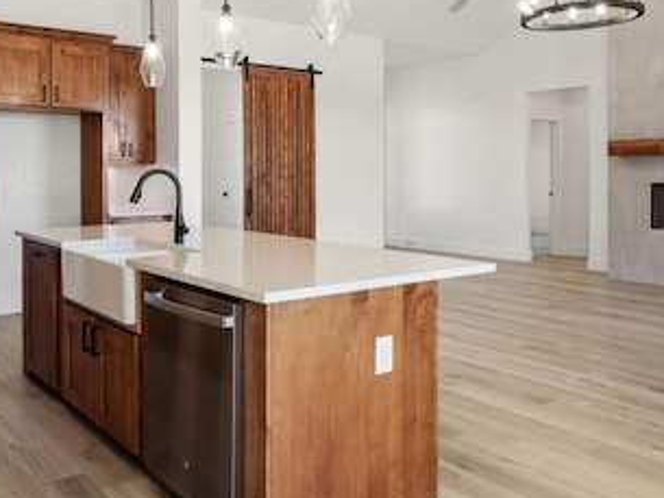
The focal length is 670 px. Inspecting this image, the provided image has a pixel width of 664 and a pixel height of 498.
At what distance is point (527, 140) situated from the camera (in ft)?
31.3

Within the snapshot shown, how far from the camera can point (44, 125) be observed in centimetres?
572

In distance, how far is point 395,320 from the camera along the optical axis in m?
2.47

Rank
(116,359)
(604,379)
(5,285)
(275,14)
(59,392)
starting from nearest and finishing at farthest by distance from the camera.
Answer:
1. (116,359)
2. (59,392)
3. (604,379)
4. (5,285)
5. (275,14)

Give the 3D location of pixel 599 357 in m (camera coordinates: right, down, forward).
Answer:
(1.70, 0.68, 4.88)

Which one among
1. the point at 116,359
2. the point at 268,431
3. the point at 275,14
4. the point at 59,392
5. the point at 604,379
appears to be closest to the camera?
the point at 268,431

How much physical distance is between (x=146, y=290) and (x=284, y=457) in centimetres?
88

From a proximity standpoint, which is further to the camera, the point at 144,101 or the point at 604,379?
the point at 144,101

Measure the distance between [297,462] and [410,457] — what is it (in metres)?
0.55

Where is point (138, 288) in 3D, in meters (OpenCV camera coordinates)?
(-0.80, 0.16, 2.70)

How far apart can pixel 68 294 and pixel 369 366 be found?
1667 millimetres

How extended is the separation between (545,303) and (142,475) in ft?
15.6

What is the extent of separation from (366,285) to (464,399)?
1.95 meters

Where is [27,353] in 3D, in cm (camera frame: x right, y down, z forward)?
(-185, 64, 391)

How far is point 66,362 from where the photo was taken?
3.40 meters

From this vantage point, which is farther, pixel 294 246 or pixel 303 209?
pixel 303 209

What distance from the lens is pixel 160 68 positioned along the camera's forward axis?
376 centimetres

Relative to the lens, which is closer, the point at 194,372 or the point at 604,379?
the point at 194,372

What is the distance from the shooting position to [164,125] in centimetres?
567

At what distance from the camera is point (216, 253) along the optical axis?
282 centimetres

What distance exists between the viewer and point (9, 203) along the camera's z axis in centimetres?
563

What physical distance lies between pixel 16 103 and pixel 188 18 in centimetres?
161

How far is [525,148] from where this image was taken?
9471mm
